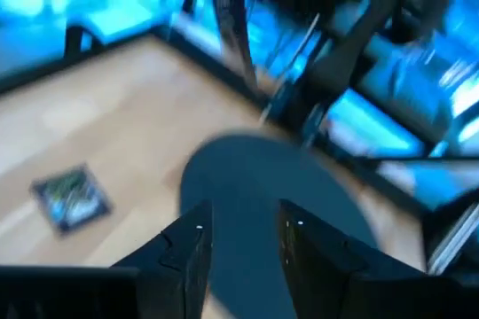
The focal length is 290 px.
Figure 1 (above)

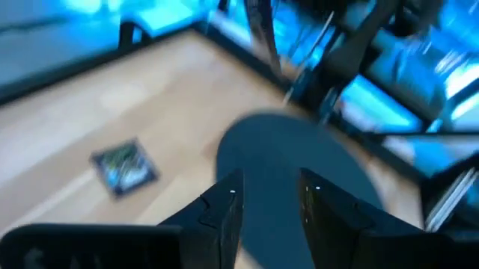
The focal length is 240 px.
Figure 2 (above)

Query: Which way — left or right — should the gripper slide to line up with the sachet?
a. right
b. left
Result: b. left
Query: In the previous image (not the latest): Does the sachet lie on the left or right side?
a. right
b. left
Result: b. left
